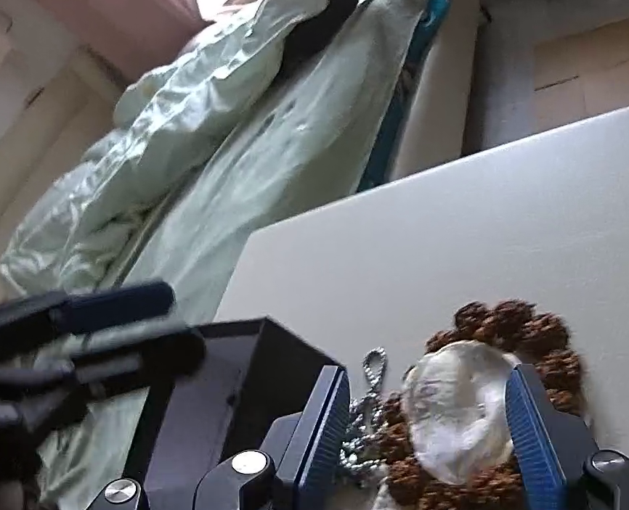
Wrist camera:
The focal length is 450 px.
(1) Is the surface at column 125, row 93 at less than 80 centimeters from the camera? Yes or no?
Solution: no
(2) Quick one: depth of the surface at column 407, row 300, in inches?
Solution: 9.0 inches
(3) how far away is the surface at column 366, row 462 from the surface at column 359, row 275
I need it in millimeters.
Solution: 117 millimeters
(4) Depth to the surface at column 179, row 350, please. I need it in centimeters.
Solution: 14.4 centimeters
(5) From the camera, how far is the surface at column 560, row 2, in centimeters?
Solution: 112.5 centimeters
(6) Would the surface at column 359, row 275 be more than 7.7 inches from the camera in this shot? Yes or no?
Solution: yes
